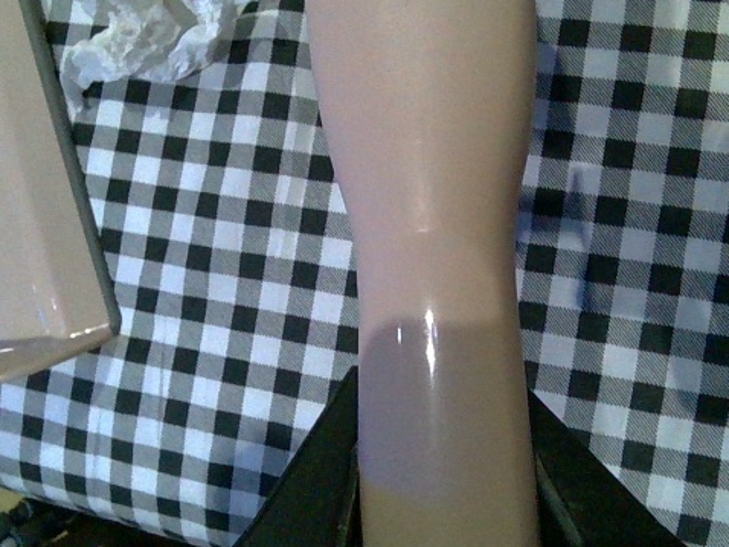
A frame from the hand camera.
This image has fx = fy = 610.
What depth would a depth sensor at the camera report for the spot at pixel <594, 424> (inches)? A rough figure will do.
Estimated at 8 inches.
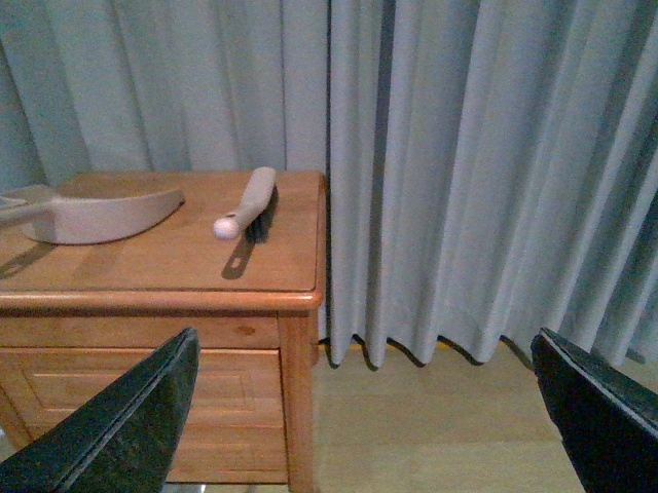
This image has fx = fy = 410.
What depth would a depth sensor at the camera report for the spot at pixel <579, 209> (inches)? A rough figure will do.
Estimated at 33 inches.
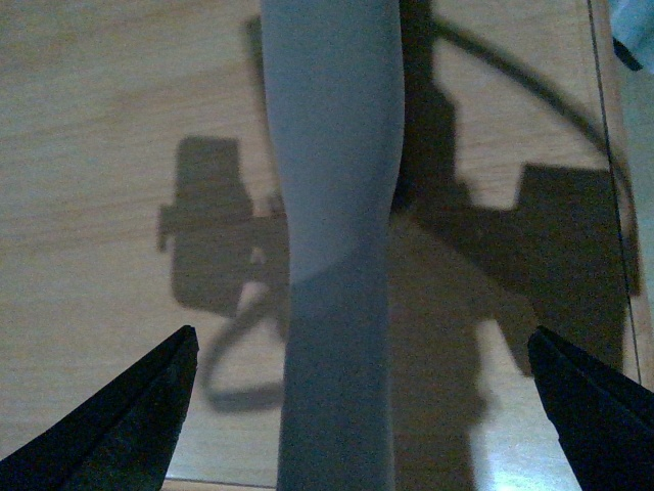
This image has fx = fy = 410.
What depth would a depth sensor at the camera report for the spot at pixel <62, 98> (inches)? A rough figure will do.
Estimated at 8 inches.
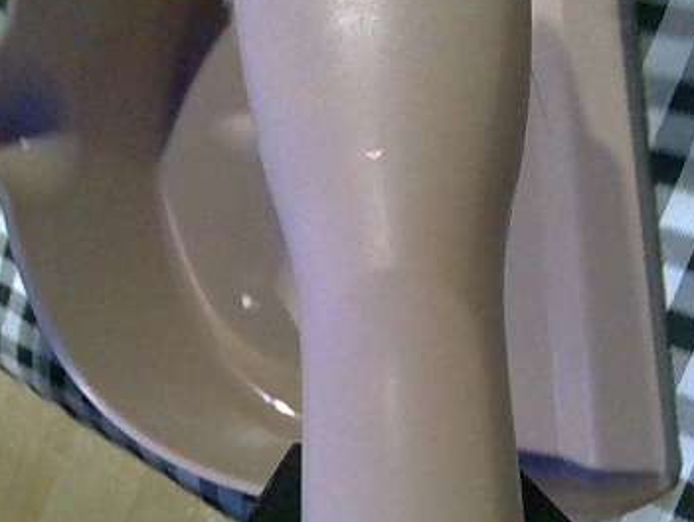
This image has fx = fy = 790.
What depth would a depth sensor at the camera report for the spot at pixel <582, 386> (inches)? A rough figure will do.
Estimated at 8 inches.
